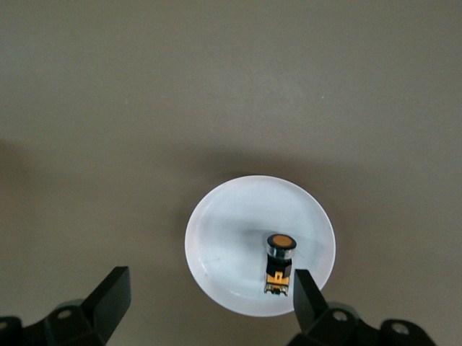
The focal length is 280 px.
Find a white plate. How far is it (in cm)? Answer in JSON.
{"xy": [233, 220], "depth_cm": 35.6}
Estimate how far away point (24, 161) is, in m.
0.382
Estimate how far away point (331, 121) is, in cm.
32.7
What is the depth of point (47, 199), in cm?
38.7
